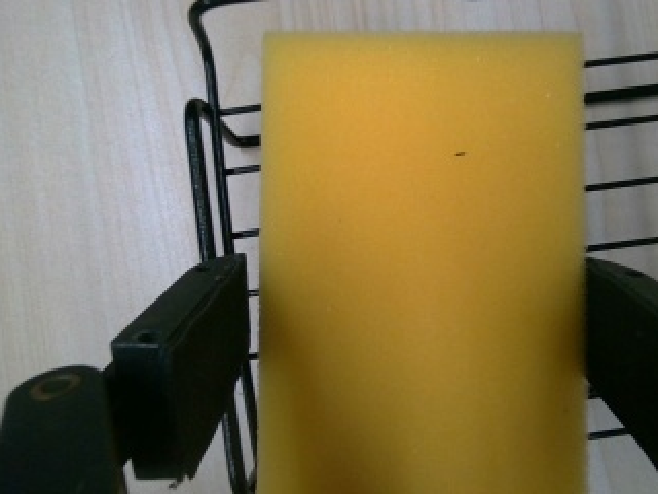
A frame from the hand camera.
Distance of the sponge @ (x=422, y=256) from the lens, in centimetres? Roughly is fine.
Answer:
About 9cm from the camera.
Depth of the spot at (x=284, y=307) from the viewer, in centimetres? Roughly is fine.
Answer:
10cm, roughly.
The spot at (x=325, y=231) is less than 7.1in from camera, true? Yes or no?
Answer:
yes
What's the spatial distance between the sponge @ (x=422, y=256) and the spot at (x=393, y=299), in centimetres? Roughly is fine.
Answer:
Around 1cm.
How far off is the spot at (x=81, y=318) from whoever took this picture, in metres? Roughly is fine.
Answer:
Roughly 0.17m.
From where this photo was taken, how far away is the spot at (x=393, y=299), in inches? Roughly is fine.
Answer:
Its depth is about 4in.
